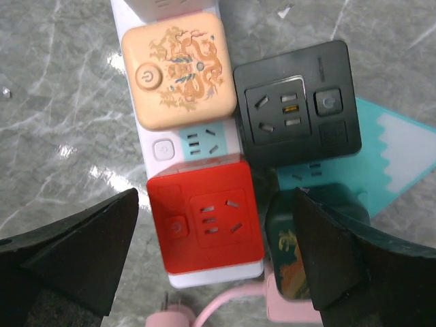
- From the camera's point of view, is the white power strip located at (155, 164) or the black cube located at (296, 102) farther away?
- the white power strip
- How far away from the viewer does the red cube plug located at (206, 217) sit?
- 150 millimeters
- Between the red cube plug located at (206, 217) and the black cube located at (296, 102), how far is it?
- 79 millimeters
- What's the depth of the dark green plug located at (293, 253) in this frame?
- 152 millimeters
